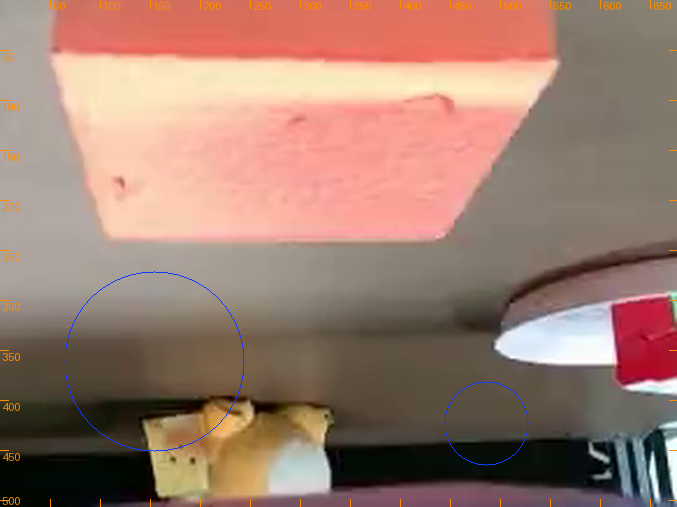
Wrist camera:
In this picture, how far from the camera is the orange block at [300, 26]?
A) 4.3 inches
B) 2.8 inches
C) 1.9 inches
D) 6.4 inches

A

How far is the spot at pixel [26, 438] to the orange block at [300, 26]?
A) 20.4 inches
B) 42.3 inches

B

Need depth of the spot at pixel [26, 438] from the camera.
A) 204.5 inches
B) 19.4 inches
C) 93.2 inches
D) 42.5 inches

D

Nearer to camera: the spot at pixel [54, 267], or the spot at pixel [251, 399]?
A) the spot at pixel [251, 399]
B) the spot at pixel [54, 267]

B

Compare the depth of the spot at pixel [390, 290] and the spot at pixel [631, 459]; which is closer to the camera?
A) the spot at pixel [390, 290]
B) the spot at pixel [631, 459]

A

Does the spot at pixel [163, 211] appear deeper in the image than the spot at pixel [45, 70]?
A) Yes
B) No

B

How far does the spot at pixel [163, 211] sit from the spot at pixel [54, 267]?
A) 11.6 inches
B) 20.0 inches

A

